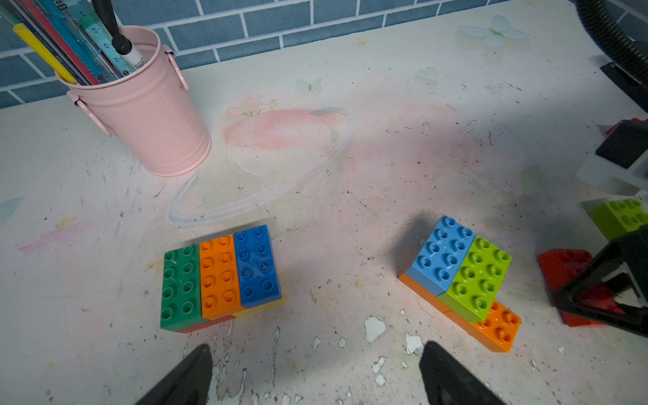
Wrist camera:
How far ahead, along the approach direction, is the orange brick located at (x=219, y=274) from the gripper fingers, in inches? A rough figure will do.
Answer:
4 inches
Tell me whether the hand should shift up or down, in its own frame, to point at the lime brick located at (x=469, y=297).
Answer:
Down
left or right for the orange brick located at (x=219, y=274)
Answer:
Left
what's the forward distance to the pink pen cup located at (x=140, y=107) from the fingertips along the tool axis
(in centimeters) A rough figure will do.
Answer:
18 centimeters
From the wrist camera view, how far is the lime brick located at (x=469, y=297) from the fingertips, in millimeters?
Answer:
152 millimeters
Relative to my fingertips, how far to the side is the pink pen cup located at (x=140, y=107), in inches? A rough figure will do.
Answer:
Left: 7 inches
